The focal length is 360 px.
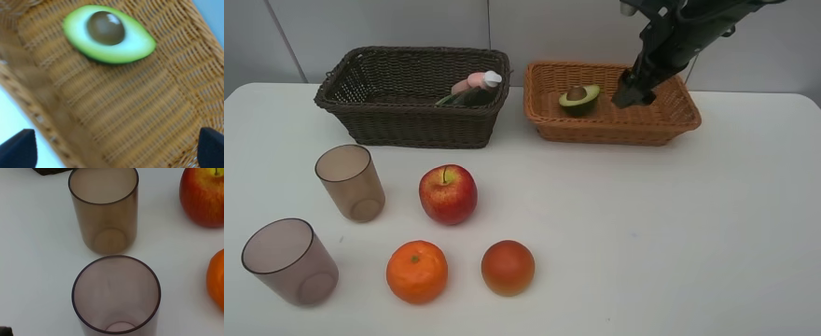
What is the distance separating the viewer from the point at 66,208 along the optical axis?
480mm

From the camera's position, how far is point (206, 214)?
0.423 meters

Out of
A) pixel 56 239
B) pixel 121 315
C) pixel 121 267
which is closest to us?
pixel 121 267

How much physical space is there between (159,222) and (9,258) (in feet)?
0.629

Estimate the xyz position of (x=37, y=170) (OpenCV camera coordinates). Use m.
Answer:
(-0.103, -0.114, 0.504)

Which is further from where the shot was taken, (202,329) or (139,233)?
(139,233)

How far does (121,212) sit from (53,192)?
0.161 metres

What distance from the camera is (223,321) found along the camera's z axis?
389mm

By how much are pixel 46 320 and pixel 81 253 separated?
0.093 metres

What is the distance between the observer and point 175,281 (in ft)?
1.368

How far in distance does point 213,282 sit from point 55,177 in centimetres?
26.9

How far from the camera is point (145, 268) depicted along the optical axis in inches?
12.32

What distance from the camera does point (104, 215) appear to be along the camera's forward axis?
367 millimetres

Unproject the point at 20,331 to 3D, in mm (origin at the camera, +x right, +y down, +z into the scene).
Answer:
(-95, 83, 379)

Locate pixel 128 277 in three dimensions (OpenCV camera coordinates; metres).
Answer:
(0.016, 0.024, 0.333)

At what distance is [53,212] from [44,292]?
4.77 inches

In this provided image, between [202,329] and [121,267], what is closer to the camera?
[121,267]

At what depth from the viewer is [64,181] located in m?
0.511

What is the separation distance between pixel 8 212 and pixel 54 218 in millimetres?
62

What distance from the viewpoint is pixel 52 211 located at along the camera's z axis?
0.478m

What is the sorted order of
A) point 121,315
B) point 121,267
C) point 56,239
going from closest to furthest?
point 121,267 → point 121,315 → point 56,239

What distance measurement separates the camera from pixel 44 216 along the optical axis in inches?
18.56
